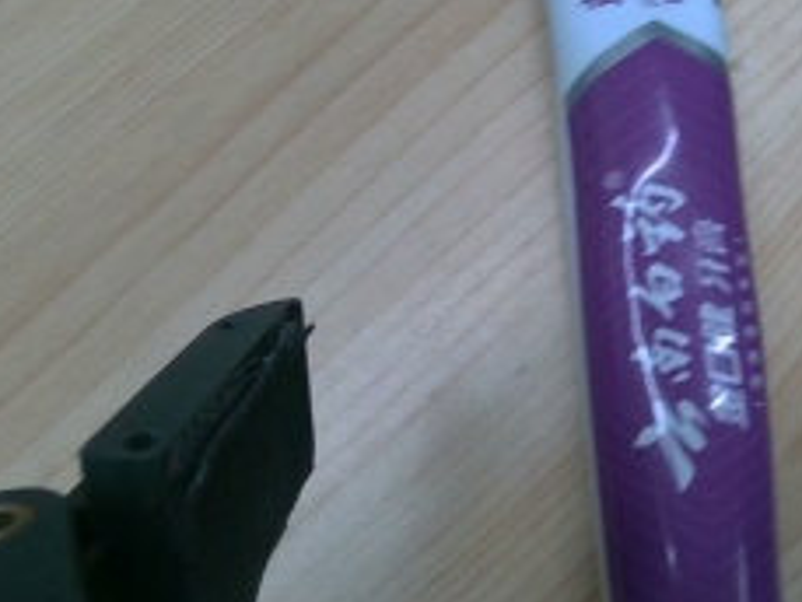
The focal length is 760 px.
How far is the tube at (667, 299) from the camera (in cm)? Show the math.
Real size: about 3.1 cm
Edge pixels: (583, 309), (753, 290)
Apparent size = sqrt((753 - 583)^2 + (309 - 290)^2) = 171 px
Depth = focal length * real size / apparent size = 760 * 3.1 / 171 = 13.8 cm
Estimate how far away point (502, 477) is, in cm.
15.2
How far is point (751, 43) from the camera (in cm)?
16.4
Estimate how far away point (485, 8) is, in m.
0.17
